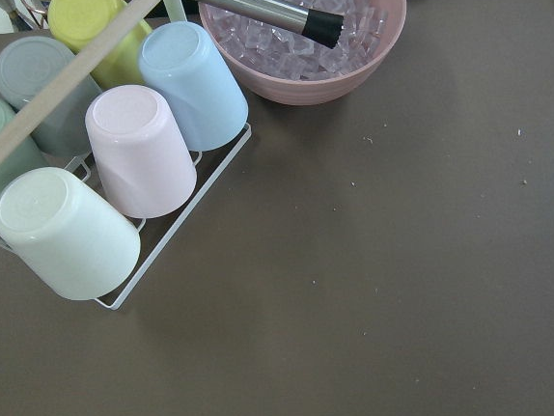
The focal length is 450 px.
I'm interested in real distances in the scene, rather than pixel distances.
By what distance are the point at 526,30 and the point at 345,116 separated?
0.841 ft

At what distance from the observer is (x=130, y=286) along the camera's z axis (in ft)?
1.395

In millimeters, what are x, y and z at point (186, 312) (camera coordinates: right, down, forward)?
(-84, 97, 422)

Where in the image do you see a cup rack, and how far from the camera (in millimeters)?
(181,219), 448 millimeters

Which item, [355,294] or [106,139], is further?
[355,294]

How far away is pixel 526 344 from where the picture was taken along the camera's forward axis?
410 mm

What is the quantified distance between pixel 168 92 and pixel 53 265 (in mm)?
144

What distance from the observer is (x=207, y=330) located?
0.416 meters

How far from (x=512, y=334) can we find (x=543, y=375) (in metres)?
0.043

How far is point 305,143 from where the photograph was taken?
482 millimetres

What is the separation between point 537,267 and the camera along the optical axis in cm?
43.5

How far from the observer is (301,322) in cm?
41.8

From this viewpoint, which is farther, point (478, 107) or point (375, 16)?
point (478, 107)

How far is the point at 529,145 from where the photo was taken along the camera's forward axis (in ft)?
1.576

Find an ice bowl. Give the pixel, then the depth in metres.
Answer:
[312, 66], 0.458 metres

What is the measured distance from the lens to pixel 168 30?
337 millimetres

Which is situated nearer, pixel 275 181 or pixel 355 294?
pixel 355 294

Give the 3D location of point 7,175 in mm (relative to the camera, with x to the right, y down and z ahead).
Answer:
(-191, -23, 323)

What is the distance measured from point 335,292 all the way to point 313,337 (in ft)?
0.152
